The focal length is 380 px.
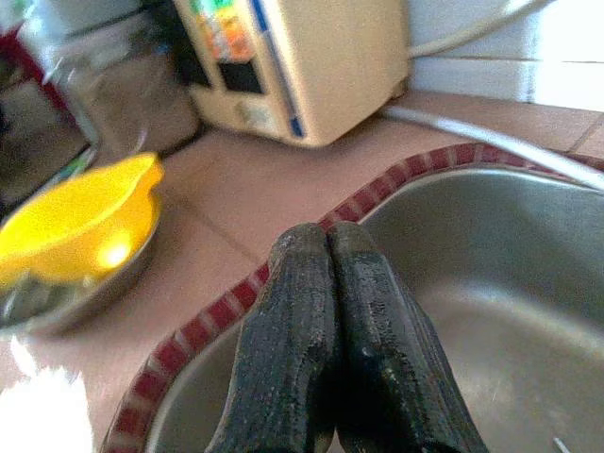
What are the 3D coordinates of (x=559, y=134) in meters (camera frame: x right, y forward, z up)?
(0.197, 0.280, 0.064)

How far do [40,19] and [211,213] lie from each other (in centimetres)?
28.0

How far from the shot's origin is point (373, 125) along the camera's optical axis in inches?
14.57

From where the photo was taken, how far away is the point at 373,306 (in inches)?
2.44

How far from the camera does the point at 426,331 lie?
0.060 meters

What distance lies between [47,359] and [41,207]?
0.414 feet

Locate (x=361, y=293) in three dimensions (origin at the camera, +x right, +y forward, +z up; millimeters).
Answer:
(11, 64, -13)

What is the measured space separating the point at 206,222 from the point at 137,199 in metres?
0.062

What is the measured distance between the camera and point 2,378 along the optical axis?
248 millimetres

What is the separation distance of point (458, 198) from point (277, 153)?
0.179m

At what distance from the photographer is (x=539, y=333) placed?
12.38 inches

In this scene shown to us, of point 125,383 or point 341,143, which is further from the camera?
point 341,143

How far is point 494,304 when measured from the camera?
1.100ft

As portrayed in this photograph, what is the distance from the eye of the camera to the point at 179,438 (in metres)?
0.214

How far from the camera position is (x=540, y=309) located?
315mm

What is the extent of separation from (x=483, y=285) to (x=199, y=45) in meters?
0.345

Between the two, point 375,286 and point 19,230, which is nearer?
point 375,286

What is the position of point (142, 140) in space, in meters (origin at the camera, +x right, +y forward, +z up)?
(-0.178, 0.428, 0.090)

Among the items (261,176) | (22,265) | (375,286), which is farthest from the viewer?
(261,176)

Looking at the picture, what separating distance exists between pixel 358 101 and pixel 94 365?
28.2 cm

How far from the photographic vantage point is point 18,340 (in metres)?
0.274

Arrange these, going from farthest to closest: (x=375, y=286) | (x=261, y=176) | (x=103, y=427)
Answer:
(x=261, y=176) → (x=103, y=427) → (x=375, y=286)
